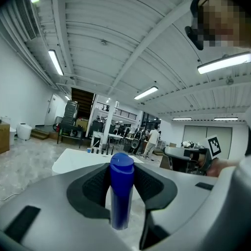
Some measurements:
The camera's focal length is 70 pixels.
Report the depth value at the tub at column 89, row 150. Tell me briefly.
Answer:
The camera sees the tub at column 89, row 150 at a depth of 50.2 inches.
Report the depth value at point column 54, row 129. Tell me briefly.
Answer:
The camera sees point column 54, row 129 at a depth of 116.6 inches.
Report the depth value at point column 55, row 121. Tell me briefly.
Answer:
The camera sees point column 55, row 121 at a depth of 168.8 inches.
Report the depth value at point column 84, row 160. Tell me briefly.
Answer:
The camera sees point column 84, row 160 at a depth of 39.1 inches.
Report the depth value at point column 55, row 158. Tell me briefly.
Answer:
The camera sees point column 55, row 158 at a depth of 55.1 inches.
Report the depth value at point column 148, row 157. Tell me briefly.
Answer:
The camera sees point column 148, row 157 at a depth of 140.2 inches.
